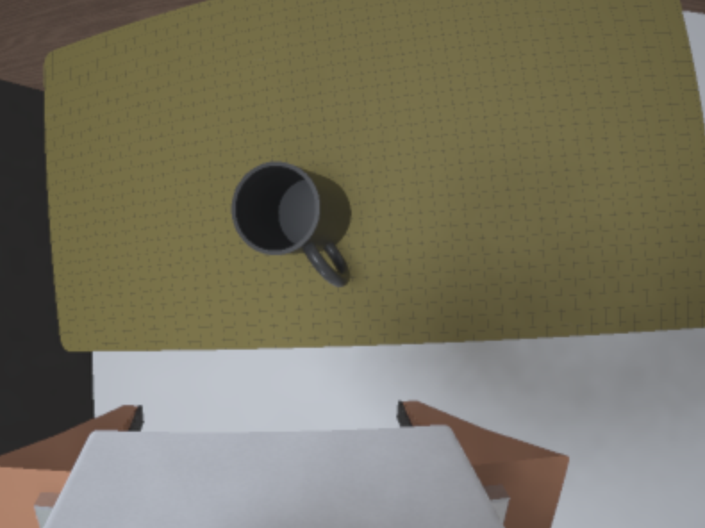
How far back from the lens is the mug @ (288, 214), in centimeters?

50.0 centimeters

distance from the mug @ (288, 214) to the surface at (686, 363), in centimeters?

36.3 centimeters

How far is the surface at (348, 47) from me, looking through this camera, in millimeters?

486 millimeters

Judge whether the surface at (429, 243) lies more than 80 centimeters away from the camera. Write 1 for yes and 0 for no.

0

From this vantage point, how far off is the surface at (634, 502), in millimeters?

446 millimeters

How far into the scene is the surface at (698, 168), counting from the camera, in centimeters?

42.5 centimeters

